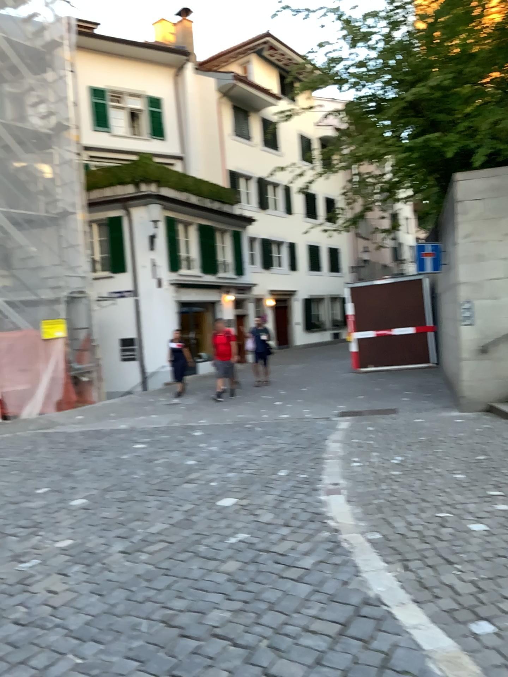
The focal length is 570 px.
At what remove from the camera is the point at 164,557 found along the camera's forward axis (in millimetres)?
3568

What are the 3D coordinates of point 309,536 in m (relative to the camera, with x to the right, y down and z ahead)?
(0.38, 1.38, 3.80)

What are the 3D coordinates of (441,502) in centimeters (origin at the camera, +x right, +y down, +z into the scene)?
(140, 127, 419)

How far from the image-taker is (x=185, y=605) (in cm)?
293

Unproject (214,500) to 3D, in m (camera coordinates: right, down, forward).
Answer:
(-0.32, 1.41, 4.74)

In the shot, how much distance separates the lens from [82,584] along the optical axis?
3254mm

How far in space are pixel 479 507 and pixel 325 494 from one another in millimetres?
1213

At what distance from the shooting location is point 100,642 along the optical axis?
8.63 ft

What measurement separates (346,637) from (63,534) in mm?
2375

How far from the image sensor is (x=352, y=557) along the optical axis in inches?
134

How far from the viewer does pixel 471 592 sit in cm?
283

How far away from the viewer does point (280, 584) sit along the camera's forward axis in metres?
3.11

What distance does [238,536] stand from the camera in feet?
12.7

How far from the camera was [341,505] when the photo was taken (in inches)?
173
